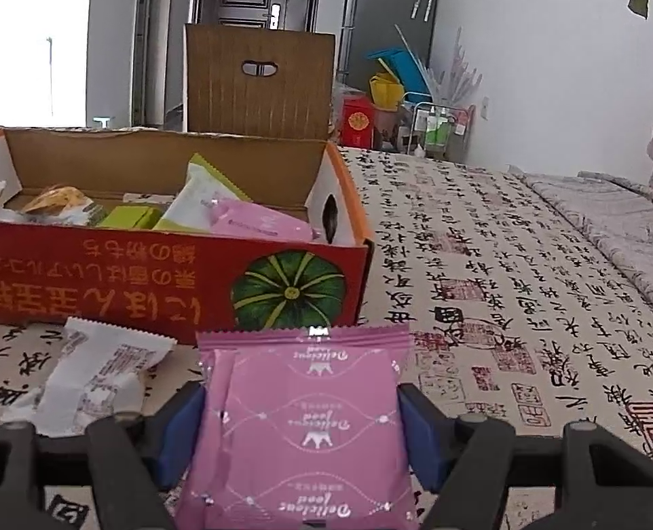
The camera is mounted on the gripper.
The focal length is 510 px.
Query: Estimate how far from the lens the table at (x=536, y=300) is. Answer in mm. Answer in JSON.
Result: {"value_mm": 383}
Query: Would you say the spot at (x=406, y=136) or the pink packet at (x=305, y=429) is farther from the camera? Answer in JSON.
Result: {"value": "spot at (x=406, y=136)"}
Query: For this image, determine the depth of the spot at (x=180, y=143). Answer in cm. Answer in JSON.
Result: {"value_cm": 44.1}
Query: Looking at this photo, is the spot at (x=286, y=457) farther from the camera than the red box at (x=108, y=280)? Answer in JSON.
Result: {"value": false}
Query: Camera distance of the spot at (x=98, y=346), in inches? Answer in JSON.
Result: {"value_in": 9.4}
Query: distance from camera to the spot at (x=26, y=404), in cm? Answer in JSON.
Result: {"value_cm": 20.8}
